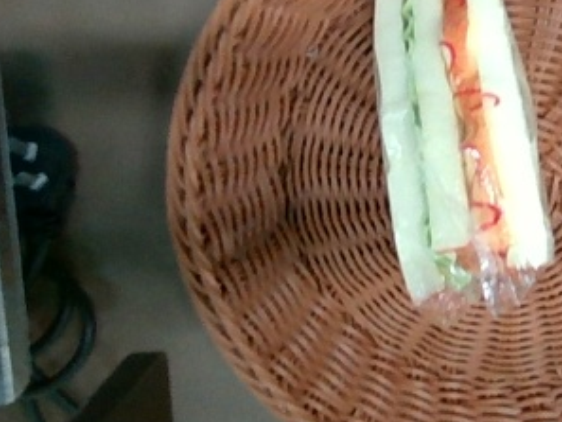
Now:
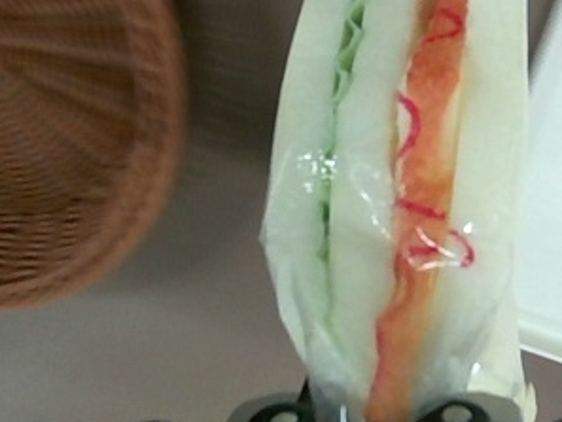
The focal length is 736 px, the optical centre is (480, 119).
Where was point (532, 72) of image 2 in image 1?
out of view
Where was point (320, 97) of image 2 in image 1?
moved
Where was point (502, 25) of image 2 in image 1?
moved
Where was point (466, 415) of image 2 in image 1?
on the gripper
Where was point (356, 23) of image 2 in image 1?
moved
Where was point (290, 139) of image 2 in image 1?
moved
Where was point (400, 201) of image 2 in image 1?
moved
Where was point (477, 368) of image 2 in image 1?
moved
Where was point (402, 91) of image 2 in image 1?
moved
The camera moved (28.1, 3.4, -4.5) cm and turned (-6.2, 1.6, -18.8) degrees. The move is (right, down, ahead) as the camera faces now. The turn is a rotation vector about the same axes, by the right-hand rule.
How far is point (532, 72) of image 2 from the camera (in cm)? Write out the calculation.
Same point in image 1: out of view, so can't triangulate
Depth ≈ 36.4 cm
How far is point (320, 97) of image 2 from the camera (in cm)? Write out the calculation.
Same point in image 1: it moved, so can't triangulate
Depth ≈ 14.8 cm
